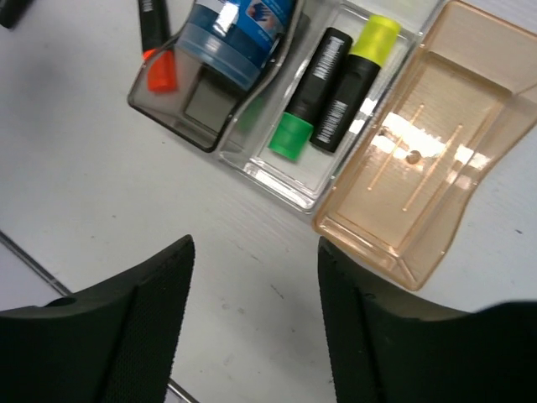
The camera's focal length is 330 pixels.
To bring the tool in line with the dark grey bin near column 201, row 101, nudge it left.
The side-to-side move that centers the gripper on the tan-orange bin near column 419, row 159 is 12.4 cm to the right.
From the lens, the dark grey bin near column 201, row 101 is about 29.7 cm away.
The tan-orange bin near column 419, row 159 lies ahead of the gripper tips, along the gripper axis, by 11.0 cm.
